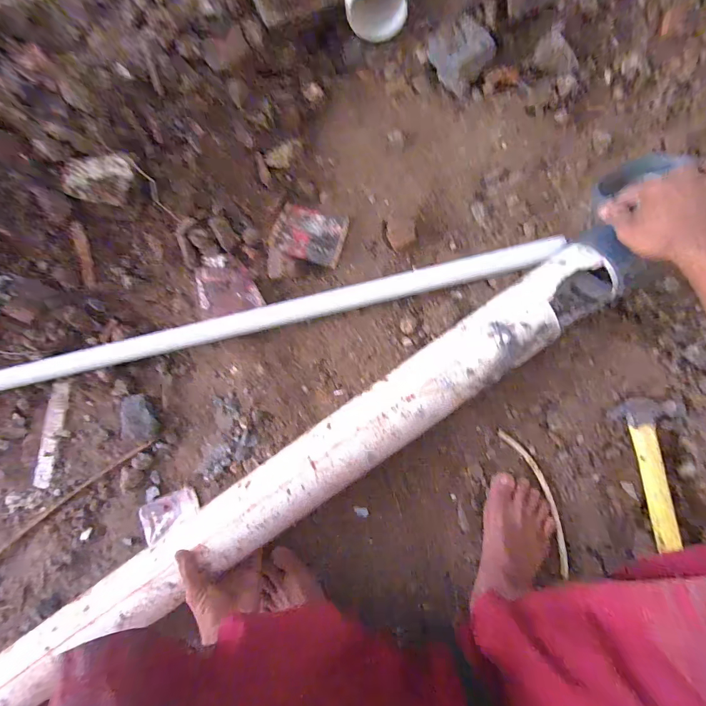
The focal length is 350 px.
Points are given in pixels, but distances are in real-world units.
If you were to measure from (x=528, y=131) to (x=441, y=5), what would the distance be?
0.815 ft

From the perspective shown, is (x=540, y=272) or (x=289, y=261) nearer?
(x=540, y=272)

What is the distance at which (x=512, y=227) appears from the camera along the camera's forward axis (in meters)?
0.57

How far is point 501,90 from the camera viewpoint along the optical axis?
1.881ft

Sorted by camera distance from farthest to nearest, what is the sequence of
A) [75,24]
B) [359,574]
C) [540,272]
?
1. [75,24]
2. [359,574]
3. [540,272]

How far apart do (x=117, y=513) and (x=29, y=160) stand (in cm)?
55.2

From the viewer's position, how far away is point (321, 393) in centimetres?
56.3

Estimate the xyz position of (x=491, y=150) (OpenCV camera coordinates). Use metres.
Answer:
(0.227, -0.331, 0.574)

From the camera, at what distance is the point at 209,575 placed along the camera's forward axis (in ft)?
1.46

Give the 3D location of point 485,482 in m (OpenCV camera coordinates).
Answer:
(0.198, 0.193, 0.525)

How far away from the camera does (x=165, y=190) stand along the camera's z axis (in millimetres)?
543

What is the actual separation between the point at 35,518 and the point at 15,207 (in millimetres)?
495

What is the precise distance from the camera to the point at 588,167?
1.868 feet

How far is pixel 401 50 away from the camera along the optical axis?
23.55 inches

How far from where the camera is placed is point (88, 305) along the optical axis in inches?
22.75

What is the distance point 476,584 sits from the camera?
0.50 m

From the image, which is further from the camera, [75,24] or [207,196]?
[75,24]

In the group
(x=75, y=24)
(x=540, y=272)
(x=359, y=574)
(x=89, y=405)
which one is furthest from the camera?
(x=75, y=24)

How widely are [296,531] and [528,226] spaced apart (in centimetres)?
60.3

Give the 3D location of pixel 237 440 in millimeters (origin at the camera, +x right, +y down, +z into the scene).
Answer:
(-185, 141, 565)

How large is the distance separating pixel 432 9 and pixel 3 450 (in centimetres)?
102.4

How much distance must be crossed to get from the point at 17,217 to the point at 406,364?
24.52 inches
